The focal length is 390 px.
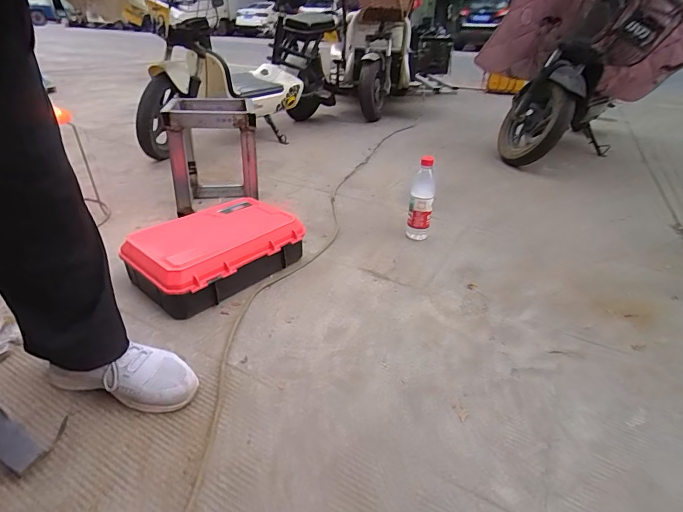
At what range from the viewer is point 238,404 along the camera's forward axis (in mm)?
623

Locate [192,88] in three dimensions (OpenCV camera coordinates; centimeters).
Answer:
(-61.8, -69.5, 161.1)

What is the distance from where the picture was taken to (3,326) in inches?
27.84

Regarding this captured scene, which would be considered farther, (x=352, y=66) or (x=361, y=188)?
(x=352, y=66)

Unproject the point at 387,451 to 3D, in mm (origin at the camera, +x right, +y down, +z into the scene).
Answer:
(66, 281, 559)

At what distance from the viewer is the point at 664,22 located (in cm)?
155.2

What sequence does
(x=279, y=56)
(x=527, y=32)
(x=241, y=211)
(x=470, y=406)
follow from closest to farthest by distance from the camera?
(x=470, y=406), (x=241, y=211), (x=527, y=32), (x=279, y=56)

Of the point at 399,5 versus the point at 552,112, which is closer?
the point at 552,112

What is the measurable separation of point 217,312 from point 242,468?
14.29 inches

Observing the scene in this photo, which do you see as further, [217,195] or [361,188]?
[361,188]

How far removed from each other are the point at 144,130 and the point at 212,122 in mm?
606

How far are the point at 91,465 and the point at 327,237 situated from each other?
0.766 meters

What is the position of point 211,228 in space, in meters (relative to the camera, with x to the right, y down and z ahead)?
(-0.305, -0.065, 0.914)

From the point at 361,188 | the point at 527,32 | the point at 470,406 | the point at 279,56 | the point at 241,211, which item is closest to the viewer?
the point at 470,406

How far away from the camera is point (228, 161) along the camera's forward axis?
171.4cm

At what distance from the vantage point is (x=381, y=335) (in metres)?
0.780

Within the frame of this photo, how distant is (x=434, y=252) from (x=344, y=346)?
480 millimetres

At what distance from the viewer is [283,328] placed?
2.592 feet

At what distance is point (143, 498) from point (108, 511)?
0.131 ft

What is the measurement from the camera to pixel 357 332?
774mm

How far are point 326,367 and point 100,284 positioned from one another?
0.387 m

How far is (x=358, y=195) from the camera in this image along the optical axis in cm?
148.8

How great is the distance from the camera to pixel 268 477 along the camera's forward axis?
1.722 feet
